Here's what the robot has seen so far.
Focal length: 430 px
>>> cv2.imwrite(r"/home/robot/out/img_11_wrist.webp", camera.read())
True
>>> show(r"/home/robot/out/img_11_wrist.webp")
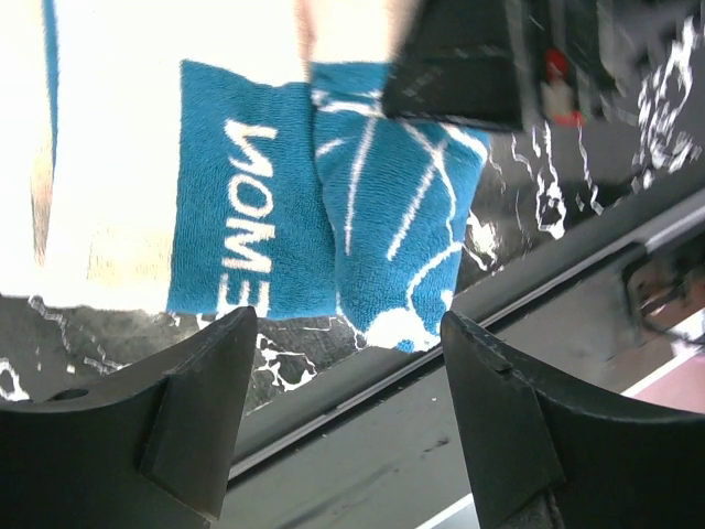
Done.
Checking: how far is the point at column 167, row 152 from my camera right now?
20.4 cm.

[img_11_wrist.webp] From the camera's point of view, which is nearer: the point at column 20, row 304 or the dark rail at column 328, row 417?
The point at column 20, row 304.

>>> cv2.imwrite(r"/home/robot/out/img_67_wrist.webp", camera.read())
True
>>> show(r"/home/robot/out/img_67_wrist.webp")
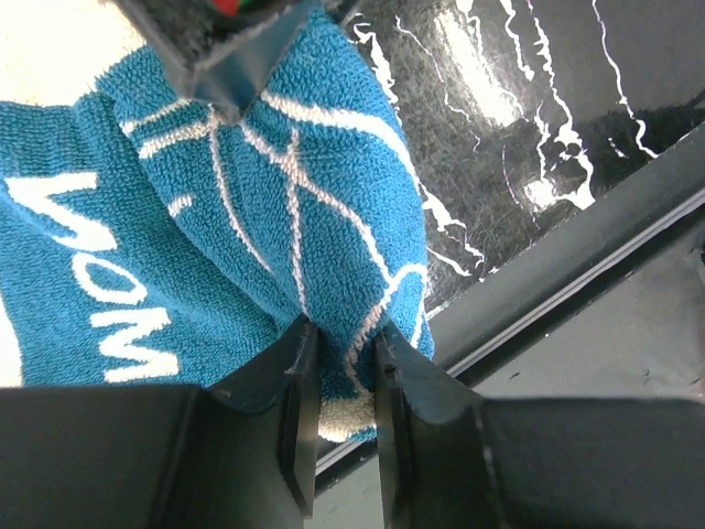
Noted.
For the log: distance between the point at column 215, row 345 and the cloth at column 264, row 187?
6.5 cm.

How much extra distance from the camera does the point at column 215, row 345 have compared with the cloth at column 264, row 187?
3.2 cm.

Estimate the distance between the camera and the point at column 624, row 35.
17.6 cm.

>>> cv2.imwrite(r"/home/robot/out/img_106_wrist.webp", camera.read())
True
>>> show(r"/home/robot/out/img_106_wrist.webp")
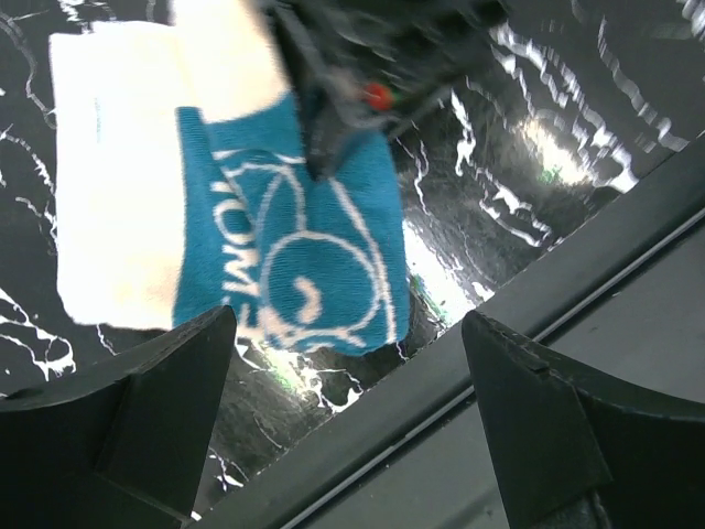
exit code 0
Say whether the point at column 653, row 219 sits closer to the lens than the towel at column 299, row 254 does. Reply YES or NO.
NO.

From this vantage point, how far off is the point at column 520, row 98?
25.4 cm.

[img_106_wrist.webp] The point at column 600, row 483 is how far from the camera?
6.9 cm.

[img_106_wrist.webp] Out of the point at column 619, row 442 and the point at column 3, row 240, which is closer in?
The point at column 619, row 442.

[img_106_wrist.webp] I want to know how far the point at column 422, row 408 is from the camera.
26.1 cm.

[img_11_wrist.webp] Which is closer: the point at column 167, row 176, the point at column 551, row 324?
The point at column 167, row 176.

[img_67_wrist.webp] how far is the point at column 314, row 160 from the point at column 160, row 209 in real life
5.9 cm.

